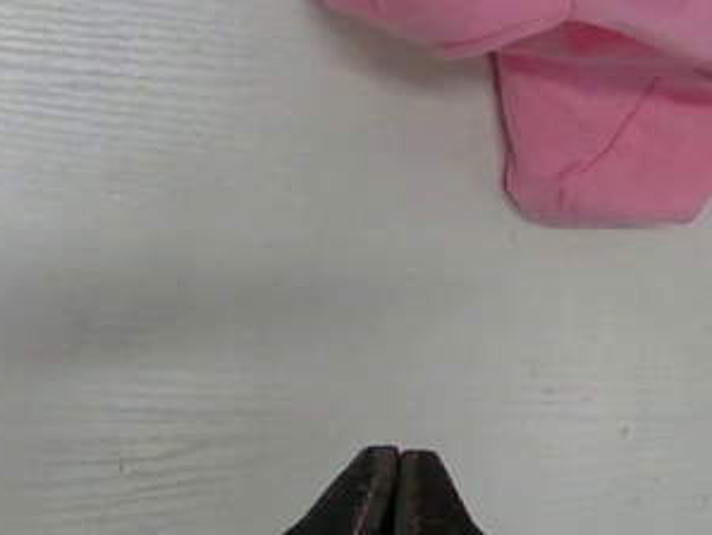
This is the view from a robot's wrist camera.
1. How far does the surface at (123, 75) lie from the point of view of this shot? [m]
Estimated at 0.263 meters.
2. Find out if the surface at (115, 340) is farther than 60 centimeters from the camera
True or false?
False
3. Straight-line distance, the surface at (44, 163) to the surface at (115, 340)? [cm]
Best guess: 5.1 centimeters.
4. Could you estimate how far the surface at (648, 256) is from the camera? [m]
Depth: 0.319 meters.
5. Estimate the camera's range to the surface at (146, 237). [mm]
It's 268 millimeters away.
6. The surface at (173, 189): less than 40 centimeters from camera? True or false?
True
